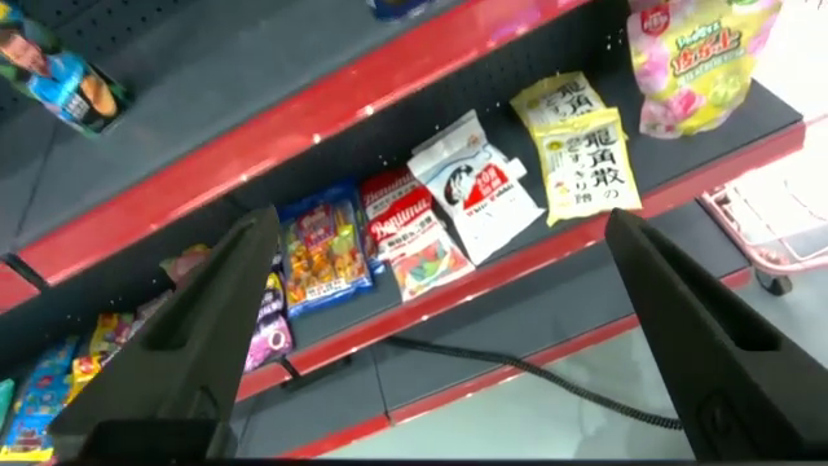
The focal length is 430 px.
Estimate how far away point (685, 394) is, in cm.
9.3
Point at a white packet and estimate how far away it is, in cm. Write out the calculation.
Pixel: (461, 167)
Edge pixels: (444, 208), (516, 159)
Size in the image = √((516 - 444)² + (208 - 159)²) = 87 px
Actual size ≈ 14.3 cm
Distance from the camera = focal length × actual size / size in the image = 430 × 14.3 / 87 = 70.7 cm
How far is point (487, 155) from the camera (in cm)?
69.9
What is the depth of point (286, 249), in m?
0.785
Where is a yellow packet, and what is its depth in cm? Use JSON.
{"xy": [582, 146], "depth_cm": 67.4}
